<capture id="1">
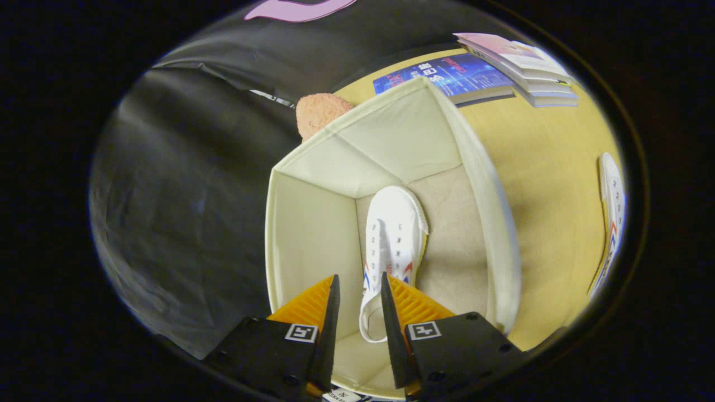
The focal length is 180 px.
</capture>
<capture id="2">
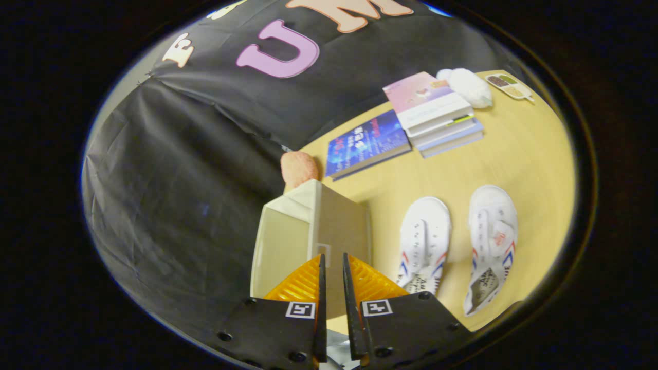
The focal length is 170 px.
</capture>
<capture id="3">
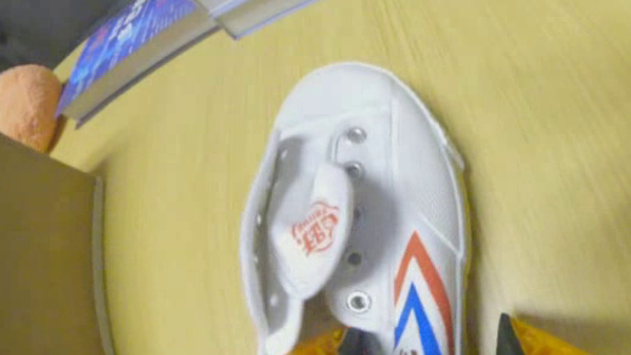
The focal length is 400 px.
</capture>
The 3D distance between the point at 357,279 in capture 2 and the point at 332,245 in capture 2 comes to 0.161 metres.
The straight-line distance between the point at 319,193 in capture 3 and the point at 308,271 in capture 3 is 0.032 metres.
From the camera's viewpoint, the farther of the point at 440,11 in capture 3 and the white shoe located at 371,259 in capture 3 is the point at 440,11 in capture 3.
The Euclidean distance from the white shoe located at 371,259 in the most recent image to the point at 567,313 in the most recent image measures 0.092 metres.
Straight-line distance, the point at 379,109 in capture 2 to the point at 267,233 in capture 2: 0.585 metres.
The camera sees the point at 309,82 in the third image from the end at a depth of 0.506 metres.
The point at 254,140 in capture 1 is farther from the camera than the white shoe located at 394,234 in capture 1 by 0.285 metres.
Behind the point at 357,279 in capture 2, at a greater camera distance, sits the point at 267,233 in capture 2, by 0.275 metres.
